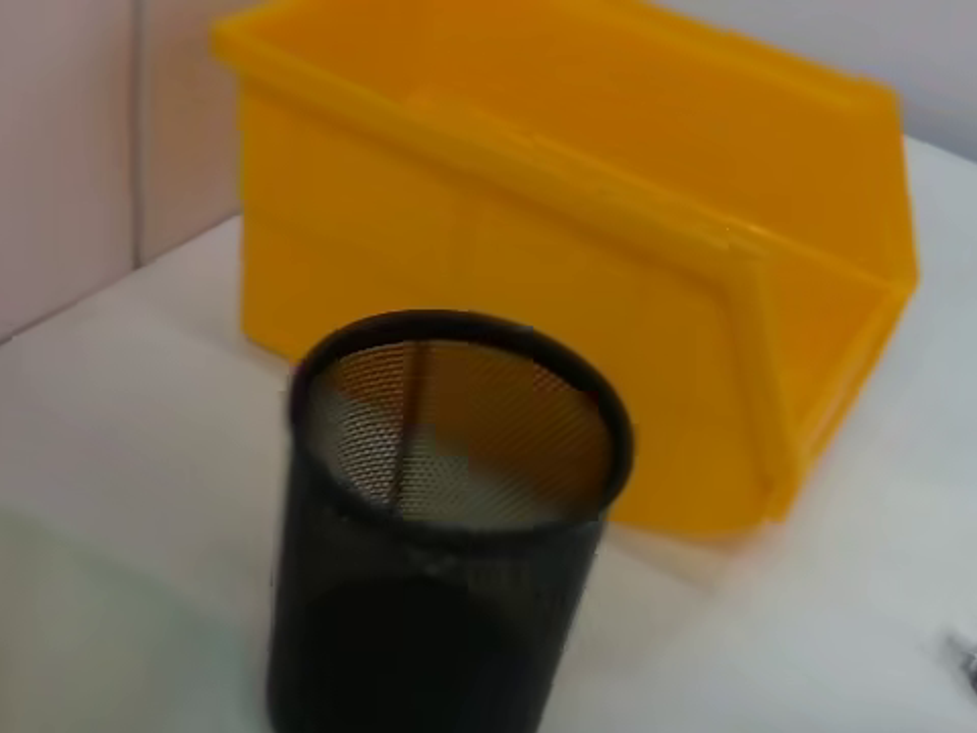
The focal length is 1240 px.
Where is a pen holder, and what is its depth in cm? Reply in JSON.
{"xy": [430, 591], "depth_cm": 27.8}
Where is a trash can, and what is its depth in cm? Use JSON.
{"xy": [418, 683], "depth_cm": 29.9}
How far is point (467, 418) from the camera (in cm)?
33.6
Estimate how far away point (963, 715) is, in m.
0.384
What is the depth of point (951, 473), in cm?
47.2
